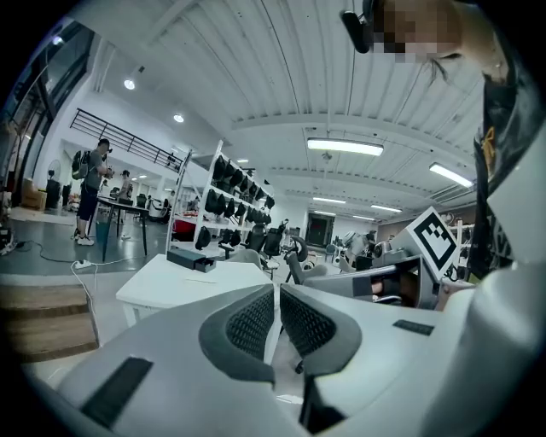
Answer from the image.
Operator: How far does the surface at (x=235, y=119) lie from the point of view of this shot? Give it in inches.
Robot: 77.4
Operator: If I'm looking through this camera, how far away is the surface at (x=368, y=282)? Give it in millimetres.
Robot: 103
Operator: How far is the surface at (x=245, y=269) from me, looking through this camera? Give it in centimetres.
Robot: 97.1
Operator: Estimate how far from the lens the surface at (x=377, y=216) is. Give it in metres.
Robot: 4.111
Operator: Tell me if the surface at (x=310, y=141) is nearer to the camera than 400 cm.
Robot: Yes.
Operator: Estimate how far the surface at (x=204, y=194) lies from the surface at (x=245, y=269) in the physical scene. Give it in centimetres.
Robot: 91.9
